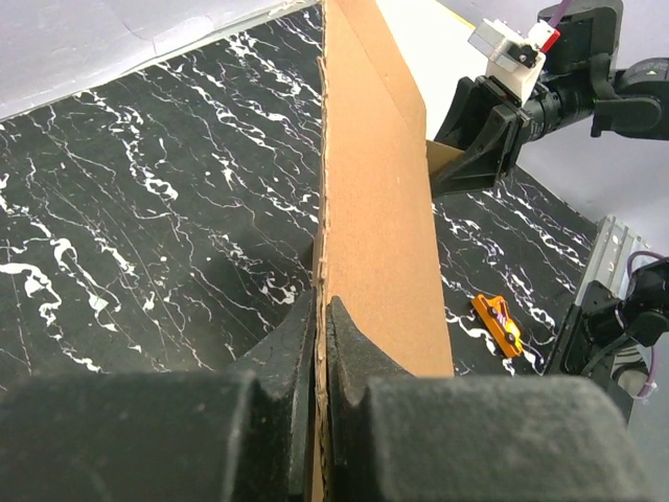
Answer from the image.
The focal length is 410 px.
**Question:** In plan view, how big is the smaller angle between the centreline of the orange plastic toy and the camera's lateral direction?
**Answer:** Approximately 57°.

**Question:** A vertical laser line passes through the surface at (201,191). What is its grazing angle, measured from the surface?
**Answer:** Approximately 90°.

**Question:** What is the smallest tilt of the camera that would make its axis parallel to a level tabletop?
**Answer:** Approximately 54°.

